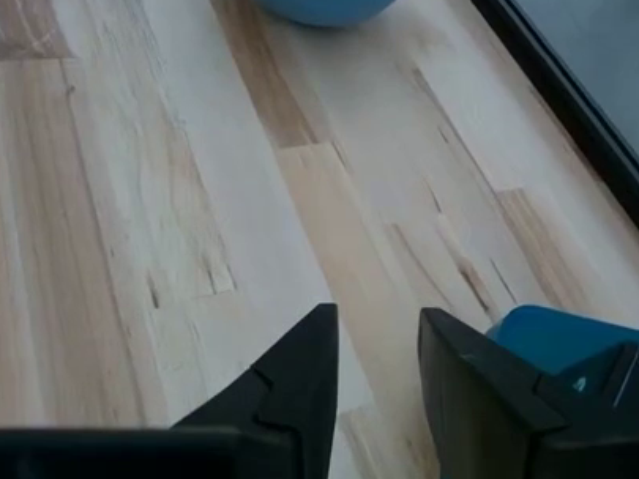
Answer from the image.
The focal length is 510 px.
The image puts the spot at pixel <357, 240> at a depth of 28.0 centimetres.
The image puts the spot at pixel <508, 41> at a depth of 41.4 centimetres.
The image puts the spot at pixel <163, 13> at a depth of 33.5 centimetres.
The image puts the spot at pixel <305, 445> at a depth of 6.1 centimetres.
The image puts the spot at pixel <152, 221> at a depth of 25.5 centimetres.
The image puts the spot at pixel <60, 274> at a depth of 23.0 centimetres.
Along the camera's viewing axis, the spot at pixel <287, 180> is 28.9 centimetres out.
